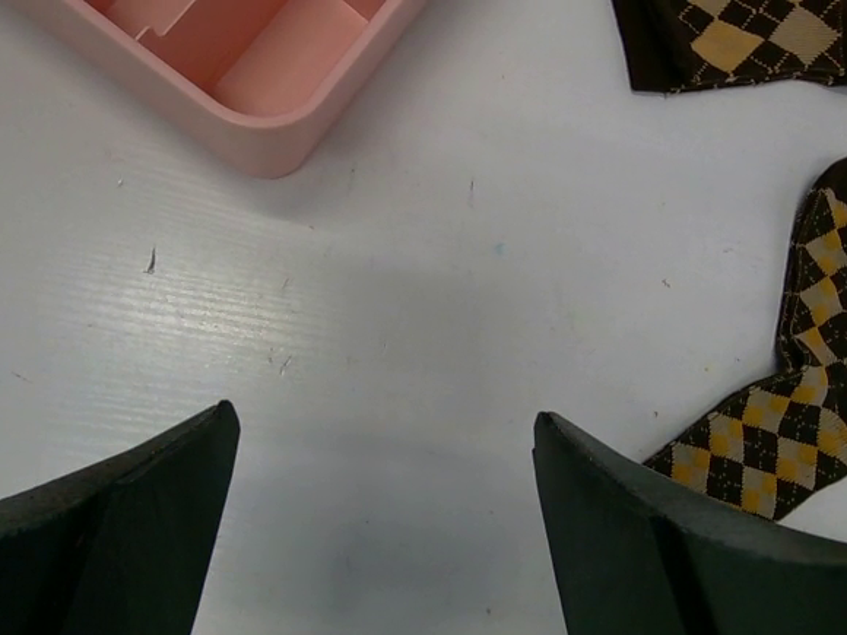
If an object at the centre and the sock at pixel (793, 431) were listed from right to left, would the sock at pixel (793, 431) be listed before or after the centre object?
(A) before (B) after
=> (A) before
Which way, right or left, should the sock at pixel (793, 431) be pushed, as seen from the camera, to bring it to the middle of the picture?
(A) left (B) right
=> (A) left
